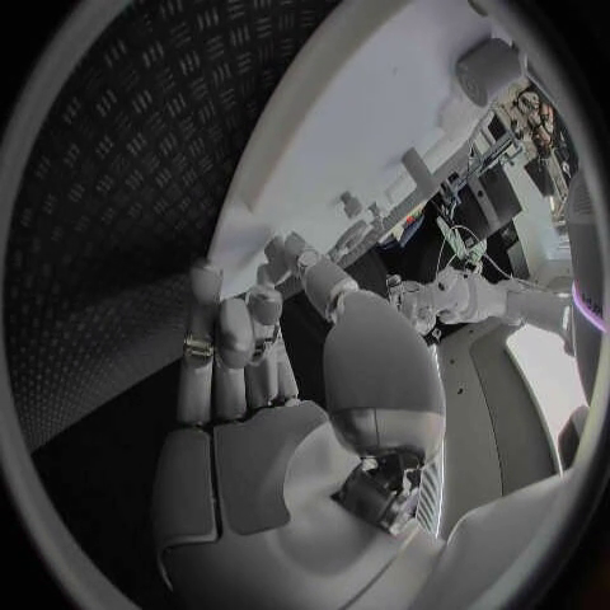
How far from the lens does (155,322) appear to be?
0.115m

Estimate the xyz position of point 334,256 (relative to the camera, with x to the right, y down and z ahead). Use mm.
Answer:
(61, -67, 293)

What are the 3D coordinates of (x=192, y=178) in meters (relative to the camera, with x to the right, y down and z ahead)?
(-0.047, -0.044, 0.058)

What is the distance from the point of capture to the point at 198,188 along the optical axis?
6.5cm

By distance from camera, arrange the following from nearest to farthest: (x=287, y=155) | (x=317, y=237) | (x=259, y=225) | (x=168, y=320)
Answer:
(x=287, y=155), (x=259, y=225), (x=168, y=320), (x=317, y=237)

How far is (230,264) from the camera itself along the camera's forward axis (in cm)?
12.4

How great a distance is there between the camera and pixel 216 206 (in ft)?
0.266

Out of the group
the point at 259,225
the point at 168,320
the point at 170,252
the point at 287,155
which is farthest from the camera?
the point at 168,320

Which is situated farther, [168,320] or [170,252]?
[168,320]

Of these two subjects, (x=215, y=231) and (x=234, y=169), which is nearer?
(x=234, y=169)

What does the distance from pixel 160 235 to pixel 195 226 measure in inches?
0.78

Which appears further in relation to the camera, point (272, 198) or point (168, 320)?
point (168, 320)

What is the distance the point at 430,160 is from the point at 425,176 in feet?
0.497

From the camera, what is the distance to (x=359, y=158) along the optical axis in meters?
0.084

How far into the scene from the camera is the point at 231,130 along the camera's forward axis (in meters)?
0.053

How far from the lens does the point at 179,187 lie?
0.187ft

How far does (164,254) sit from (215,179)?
0.046 m

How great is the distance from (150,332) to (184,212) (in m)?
0.107

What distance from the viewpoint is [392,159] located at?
105 mm

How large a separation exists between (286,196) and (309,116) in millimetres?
36

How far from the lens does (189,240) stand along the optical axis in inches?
3.37

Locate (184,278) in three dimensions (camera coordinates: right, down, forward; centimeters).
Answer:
(-8.4, -1.4, 10.7)
